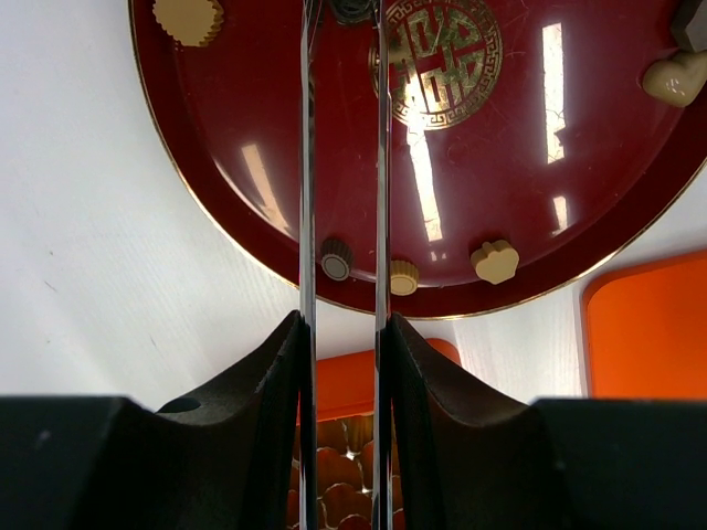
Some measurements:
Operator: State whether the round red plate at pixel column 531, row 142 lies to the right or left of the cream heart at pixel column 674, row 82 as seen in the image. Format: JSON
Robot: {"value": "left"}
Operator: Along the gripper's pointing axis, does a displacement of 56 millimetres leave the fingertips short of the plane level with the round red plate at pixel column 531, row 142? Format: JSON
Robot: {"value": true}
